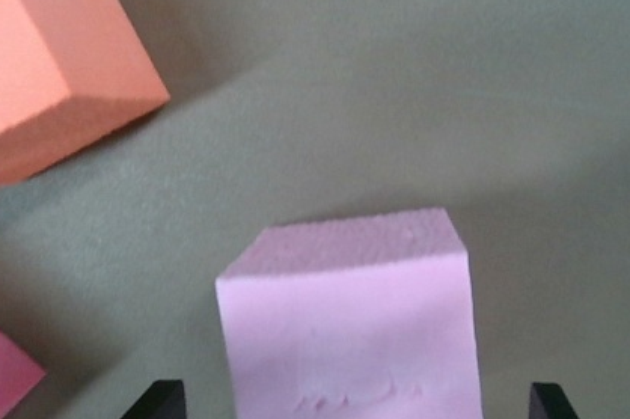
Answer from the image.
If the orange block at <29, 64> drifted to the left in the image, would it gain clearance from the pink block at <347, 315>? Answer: yes
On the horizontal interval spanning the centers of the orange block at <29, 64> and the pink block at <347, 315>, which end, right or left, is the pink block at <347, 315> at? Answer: right
